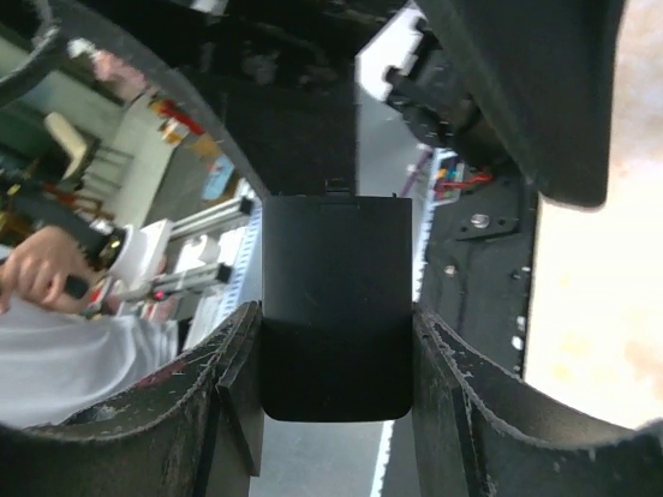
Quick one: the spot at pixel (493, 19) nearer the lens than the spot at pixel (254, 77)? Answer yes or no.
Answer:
yes
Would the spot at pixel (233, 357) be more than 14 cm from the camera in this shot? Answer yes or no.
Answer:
no
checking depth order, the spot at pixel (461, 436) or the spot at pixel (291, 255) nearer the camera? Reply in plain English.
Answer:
The spot at pixel (461, 436), I think.
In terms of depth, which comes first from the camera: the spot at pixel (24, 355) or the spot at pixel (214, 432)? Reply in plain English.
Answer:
the spot at pixel (214, 432)
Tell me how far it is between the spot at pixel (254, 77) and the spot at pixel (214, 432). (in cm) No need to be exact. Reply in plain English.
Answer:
Best guess: 12 cm.
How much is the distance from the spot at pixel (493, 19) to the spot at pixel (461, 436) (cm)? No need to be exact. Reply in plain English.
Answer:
Looks like 6 cm.
